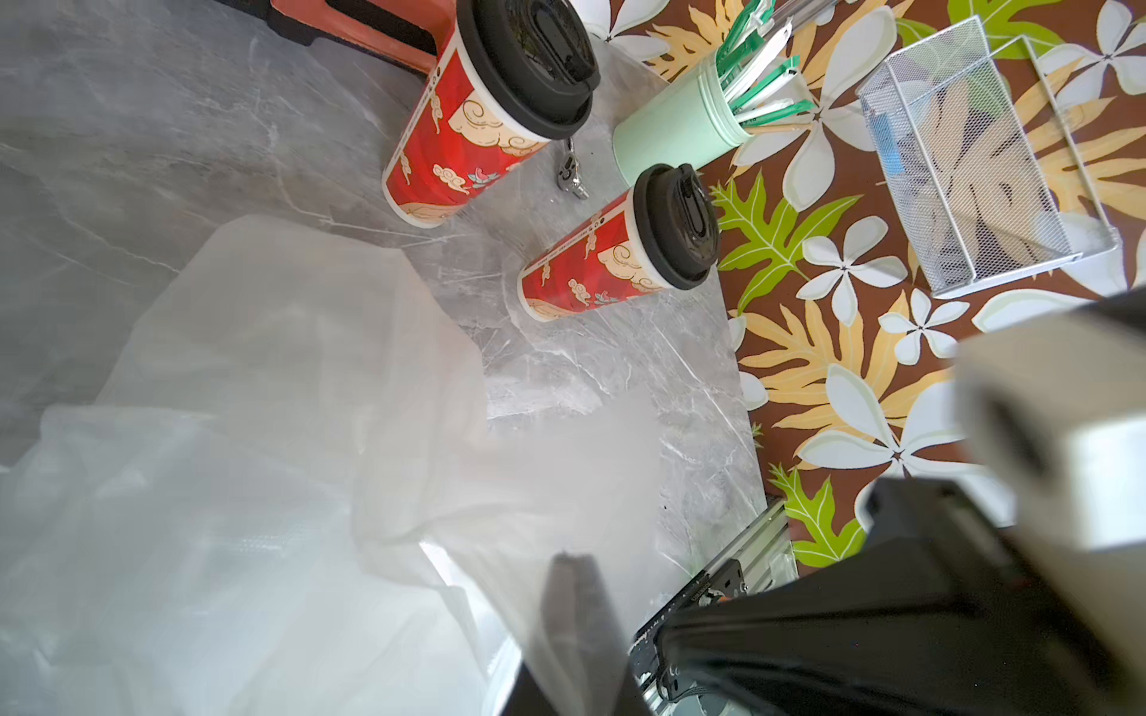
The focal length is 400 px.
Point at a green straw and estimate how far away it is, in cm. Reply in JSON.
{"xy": [806, 105], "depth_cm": 49.2}
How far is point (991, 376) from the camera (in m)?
0.092
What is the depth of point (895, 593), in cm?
11.6
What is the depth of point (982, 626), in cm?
10.7
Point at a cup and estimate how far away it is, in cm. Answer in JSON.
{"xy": [646, 247], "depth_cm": 27.7}
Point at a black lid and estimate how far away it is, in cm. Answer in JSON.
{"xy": [527, 40], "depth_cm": 20.3}
